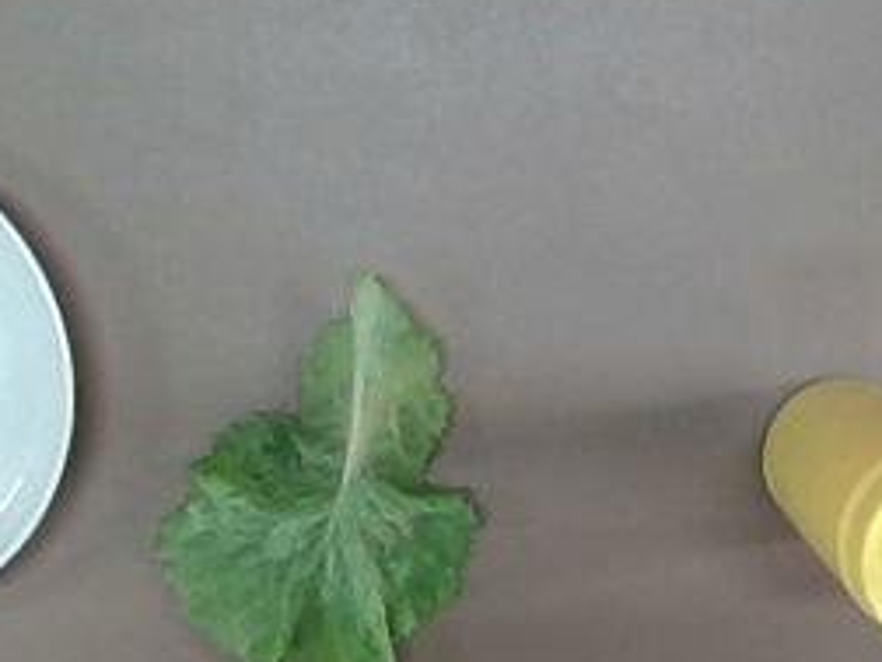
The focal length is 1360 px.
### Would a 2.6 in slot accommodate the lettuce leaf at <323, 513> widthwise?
nope

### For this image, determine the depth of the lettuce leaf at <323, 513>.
0.545 m

